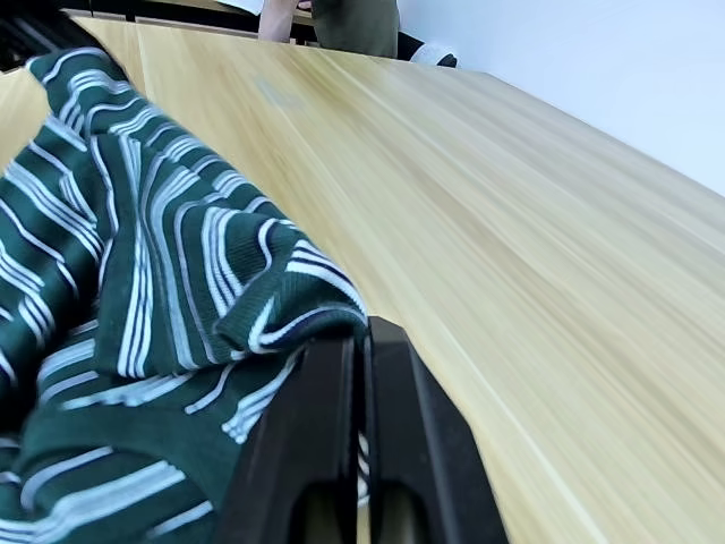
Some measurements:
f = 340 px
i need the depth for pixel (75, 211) ~183 mm
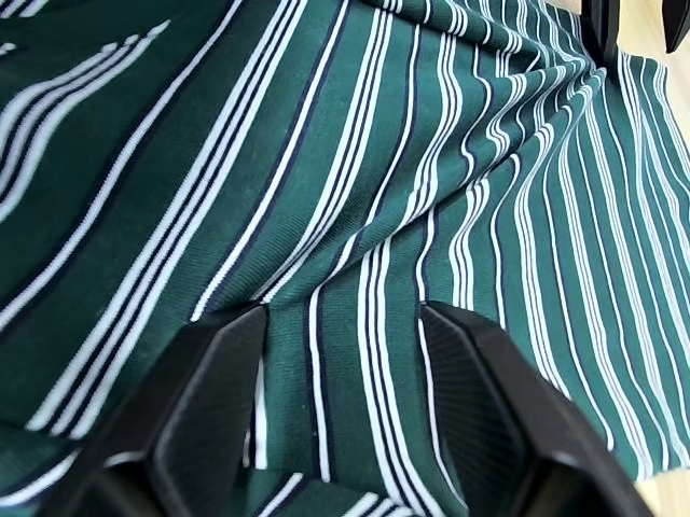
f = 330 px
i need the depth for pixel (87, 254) ~82 mm
